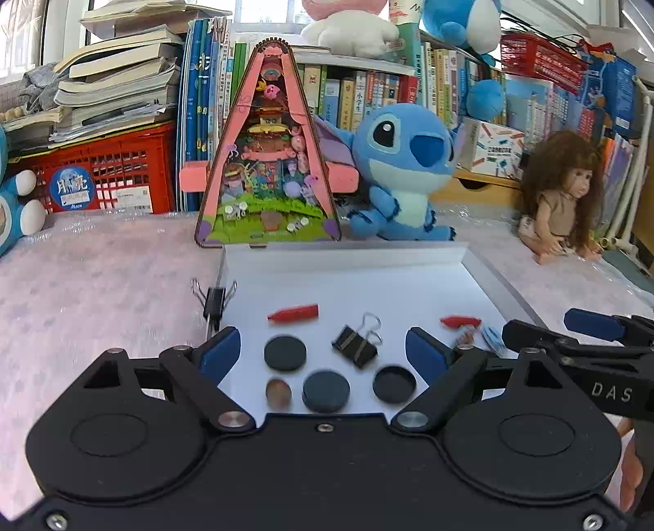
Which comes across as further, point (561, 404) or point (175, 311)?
point (175, 311)

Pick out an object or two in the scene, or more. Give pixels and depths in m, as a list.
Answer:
- black binder clip (354, 348): 0.237 m
- Stitch plush (402, 175): 0.355 m
- shallow white tray (343, 254): 0.337 m
- pink triangular diorama (268, 163): 0.341 m

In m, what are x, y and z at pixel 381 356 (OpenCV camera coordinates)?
(0.048, 0.084, 0.245)

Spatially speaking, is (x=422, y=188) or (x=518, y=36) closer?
(x=422, y=188)

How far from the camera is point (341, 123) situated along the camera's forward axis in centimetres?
46.2

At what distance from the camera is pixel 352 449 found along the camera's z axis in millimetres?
51

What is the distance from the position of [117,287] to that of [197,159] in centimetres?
22.8

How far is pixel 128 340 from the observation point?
0.723 feet

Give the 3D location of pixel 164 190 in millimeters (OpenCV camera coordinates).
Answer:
(-236, -98, 394)

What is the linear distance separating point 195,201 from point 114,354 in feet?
1.330

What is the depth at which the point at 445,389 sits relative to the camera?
0.070m

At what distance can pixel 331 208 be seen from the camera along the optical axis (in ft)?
1.220

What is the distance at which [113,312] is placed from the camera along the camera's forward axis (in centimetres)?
24.3

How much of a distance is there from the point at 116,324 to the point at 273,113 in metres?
0.273

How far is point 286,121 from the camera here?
12.44 inches

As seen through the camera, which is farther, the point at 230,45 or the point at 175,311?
the point at 230,45

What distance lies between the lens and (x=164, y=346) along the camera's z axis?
223 millimetres

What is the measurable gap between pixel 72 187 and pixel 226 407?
51.7 centimetres
